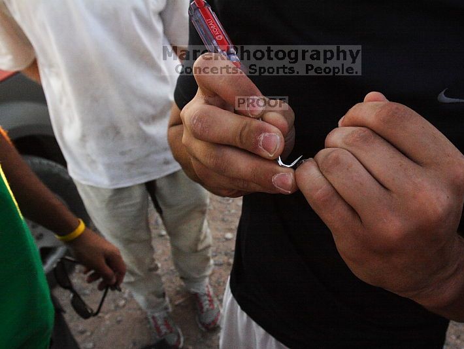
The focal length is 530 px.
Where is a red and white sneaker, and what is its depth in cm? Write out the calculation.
Position in the image: (207, 309)
Edge pixels: (205, 286), (210, 329)
Apparent span = √((210 − 205)² + (329 − 286)²) = 43 px
Physical span ≈ 13.6 cm
Distance = focal length × physical span / apparent span = 530 × 13.6 / 43 = 167.6 cm
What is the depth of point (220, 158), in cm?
71.9
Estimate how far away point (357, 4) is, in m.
0.764
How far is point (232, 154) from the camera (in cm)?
71.4
